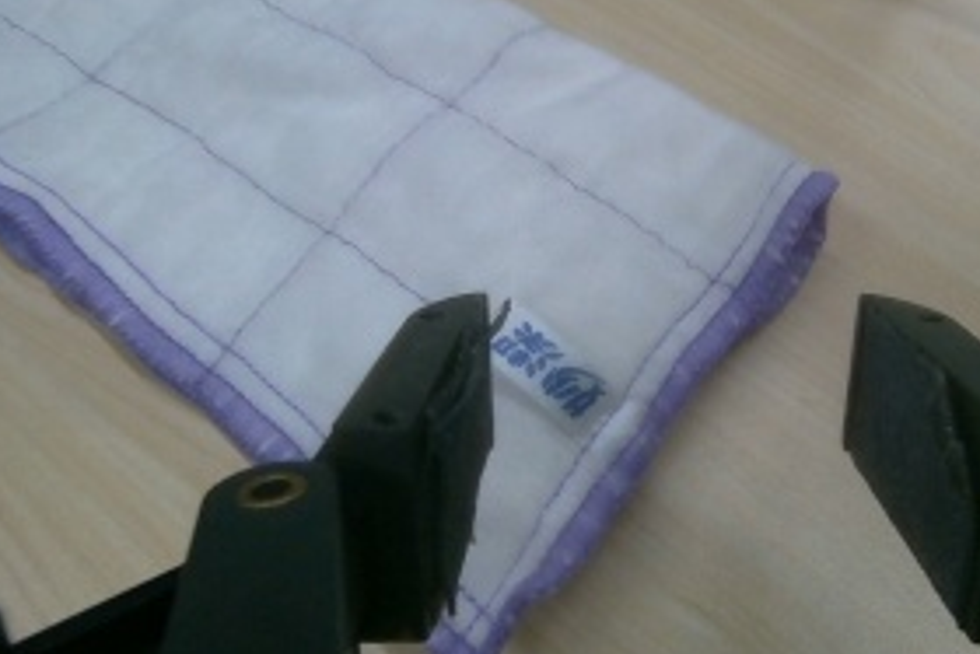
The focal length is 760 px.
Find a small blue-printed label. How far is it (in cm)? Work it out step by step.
Pixel: (537, 358)
Opposite edges: (501, 328), (592, 410)
Apparent size = sqrt((592 - 501)^2 + (410 - 328)^2) = 122 px
Actual size ≈ 2.7 cm
Distance from the camera = focal length * actual size / apparent size = 760 * 2.7 / 122 = 16.8 cm
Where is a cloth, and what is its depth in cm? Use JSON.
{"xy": [278, 141], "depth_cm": 20.3}
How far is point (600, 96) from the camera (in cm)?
20.4
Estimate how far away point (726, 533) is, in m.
0.150
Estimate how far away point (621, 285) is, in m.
0.177
